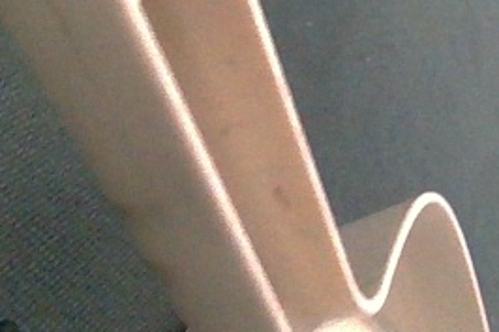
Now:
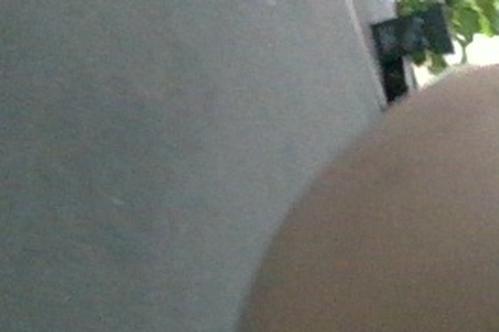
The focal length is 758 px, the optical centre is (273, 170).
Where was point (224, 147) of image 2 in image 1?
out of view
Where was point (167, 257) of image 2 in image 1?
[356, 83]
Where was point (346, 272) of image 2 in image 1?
moved
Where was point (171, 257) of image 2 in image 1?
[360, 84]
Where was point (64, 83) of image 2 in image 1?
out of view
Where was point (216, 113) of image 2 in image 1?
out of view
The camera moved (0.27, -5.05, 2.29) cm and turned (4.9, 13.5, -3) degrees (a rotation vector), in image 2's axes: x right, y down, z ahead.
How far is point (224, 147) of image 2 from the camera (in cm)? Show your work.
Match in image 1: out of view, so can't triangulate
Depth ≈ 45.9 cm
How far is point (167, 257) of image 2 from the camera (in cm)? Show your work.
Match in image 1: (356, 83)
Lens distortion: small
With the camera's turn undone = (356, 83) rotated by (-4.9, -13.5, 3) degrees = (179, 148)
Parallax in y = 148 − 257 = -109 px
Pixels from centre = 148 − 170 = -22 px
Depth = (focal length × move down − pixels from centre × move ahead) ÷ parallax = (758 × (-5.05) − (-22) × 2.29) ÷ (-109) = (-3827.9 − (-50.38)) ÷ (-109) = -3777.52 ÷ (-109) = 34.7 cm
